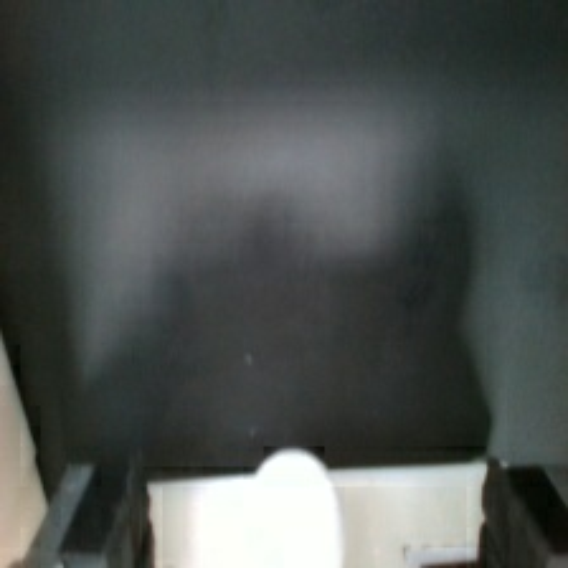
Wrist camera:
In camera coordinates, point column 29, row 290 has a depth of 8.5 cm.
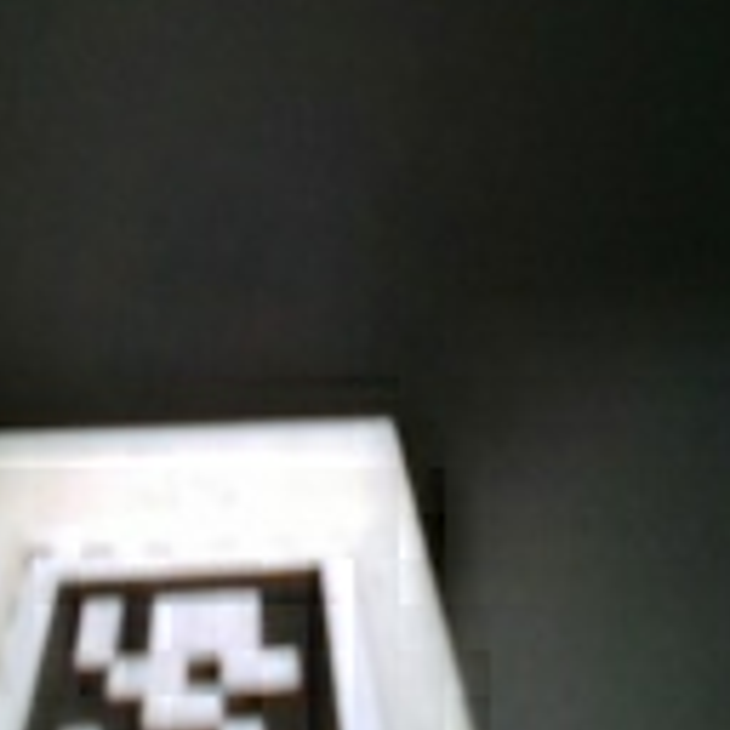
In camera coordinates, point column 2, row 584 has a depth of 6.8 cm.
